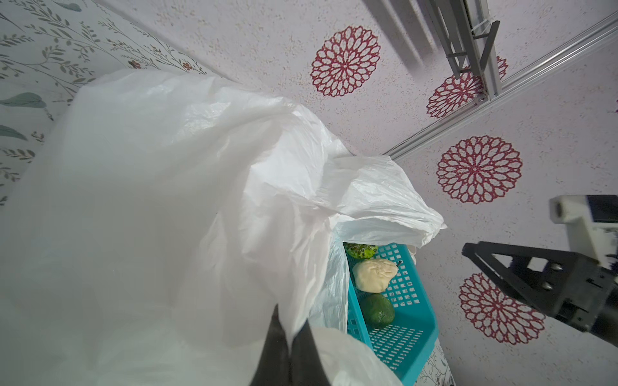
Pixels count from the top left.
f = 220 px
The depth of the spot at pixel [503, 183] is 637 mm.
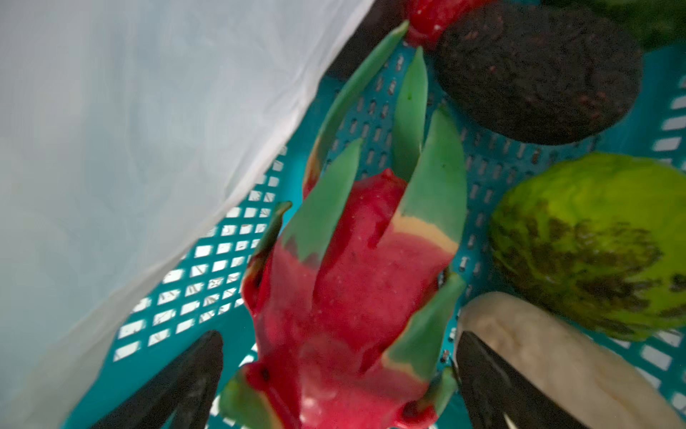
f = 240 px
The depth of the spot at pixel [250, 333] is 178 mm.
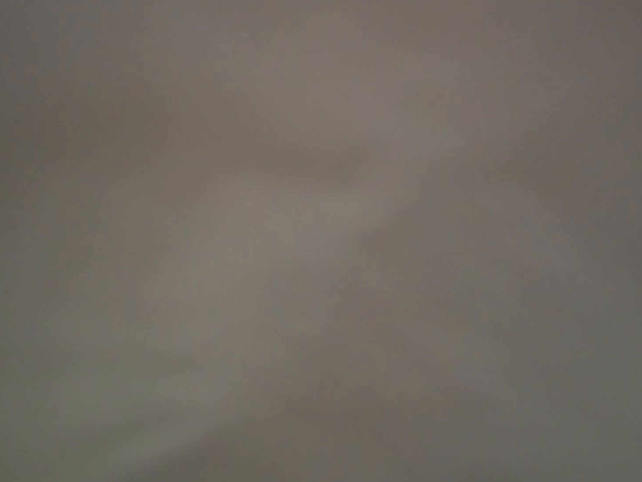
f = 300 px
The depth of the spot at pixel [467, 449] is 38 mm.
